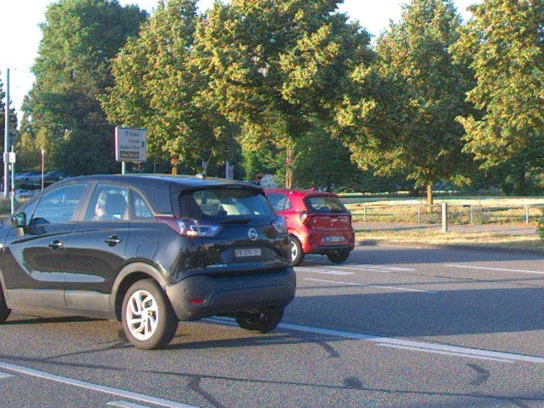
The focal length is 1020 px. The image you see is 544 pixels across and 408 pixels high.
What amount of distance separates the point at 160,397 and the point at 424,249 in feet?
60.3

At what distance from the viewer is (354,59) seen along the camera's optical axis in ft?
109

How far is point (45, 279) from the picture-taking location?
1067 cm

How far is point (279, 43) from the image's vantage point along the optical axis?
32993 mm

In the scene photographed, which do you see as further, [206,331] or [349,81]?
[349,81]

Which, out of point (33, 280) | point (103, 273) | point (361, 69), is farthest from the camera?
point (361, 69)

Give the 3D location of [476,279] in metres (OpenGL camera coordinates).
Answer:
(3.52, -1.24, -17.38)

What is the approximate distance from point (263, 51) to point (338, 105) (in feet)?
9.37

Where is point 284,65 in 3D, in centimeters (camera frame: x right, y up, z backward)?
(37, 409, -3162)

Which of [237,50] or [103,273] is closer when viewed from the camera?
[103,273]

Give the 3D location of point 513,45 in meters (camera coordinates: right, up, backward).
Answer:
(6.07, 3.80, -25.23)

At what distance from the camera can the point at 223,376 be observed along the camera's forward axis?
826 centimetres

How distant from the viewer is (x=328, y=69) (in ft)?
106

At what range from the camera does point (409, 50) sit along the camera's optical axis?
3817 cm

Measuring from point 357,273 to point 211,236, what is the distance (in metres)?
9.32

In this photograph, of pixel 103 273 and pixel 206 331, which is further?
pixel 103 273

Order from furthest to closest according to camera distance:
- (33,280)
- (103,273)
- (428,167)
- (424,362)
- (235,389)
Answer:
(428,167)
(33,280)
(103,273)
(424,362)
(235,389)

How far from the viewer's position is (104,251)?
10087mm

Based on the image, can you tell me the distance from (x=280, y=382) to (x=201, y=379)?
0.66m

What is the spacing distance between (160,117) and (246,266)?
116 feet

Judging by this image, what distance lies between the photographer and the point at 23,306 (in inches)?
433

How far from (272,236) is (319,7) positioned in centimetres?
2519

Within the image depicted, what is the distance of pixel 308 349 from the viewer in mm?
9670
